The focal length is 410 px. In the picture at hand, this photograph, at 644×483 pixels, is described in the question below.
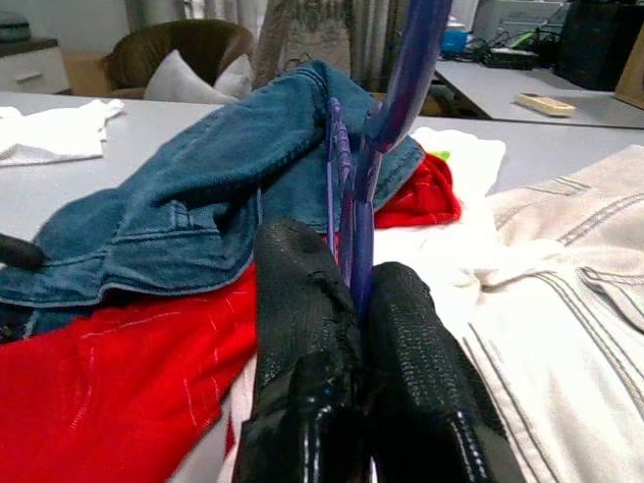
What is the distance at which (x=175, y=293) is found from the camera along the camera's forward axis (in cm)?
21.6

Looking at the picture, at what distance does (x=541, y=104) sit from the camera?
78.6 cm

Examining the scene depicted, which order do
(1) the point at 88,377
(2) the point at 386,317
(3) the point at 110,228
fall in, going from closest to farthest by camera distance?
1. (2) the point at 386,317
2. (1) the point at 88,377
3. (3) the point at 110,228

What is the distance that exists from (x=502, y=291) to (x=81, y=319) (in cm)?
22.6

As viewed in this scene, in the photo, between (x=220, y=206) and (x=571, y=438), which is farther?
(x=220, y=206)

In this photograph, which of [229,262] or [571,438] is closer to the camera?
[571,438]

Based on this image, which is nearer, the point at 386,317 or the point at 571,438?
the point at 386,317

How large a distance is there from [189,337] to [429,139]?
451mm

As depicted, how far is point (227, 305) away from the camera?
0.751ft

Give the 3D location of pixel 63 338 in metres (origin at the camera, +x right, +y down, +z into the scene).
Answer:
(-0.140, 0.053, 0.226)

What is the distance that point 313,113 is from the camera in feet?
1.00

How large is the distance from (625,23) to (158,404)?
115.5cm

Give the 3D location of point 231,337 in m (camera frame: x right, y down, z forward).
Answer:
(-0.045, 0.048, 0.209)

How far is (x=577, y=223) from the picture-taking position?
28.9 centimetres

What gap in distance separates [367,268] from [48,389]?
202mm

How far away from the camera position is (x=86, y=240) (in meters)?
0.27

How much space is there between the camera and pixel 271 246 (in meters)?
0.08

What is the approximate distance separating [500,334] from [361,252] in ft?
0.43

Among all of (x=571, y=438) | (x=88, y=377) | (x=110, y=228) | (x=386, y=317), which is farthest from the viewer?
(x=110, y=228)

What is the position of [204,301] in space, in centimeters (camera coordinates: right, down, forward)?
(-6.4, 3.3, 22.8)

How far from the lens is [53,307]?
23.7 centimetres

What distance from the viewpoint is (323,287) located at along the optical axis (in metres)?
0.07

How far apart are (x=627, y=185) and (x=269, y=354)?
1.271 ft
